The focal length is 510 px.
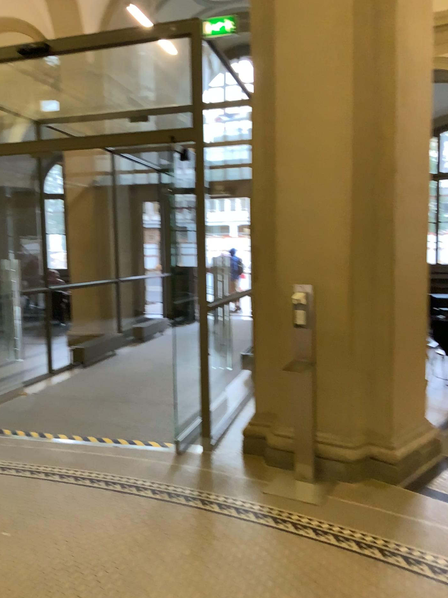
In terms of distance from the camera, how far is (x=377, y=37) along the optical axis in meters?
3.35

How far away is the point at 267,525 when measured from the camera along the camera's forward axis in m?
2.92

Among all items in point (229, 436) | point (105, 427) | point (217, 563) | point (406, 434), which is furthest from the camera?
point (105, 427)

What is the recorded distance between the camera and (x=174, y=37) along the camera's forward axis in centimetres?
388

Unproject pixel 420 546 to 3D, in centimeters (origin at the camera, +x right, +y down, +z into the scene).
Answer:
(104, 131, 269)

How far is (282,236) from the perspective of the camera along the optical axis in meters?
3.66

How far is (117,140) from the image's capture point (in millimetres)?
4014

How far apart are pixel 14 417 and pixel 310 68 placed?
13.0 feet

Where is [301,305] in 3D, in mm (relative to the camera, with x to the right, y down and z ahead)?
(546, 44, 3597)

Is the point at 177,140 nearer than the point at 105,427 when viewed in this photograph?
Yes

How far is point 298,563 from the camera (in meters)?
2.56

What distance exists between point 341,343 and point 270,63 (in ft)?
6.66

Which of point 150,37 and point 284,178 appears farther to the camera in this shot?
point 150,37

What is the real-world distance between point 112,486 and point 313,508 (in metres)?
1.33

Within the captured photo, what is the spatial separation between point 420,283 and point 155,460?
235 centimetres

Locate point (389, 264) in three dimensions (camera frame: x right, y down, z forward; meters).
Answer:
(1.10, -0.23, 3.39)

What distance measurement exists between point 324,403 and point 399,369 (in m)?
0.56

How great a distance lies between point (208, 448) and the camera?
153 inches

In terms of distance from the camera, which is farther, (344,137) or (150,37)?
(150,37)

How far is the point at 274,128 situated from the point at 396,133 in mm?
825

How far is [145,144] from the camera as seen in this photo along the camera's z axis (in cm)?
404

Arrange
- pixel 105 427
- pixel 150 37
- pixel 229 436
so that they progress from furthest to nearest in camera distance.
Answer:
pixel 105 427, pixel 229 436, pixel 150 37

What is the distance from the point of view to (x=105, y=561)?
2.60 metres
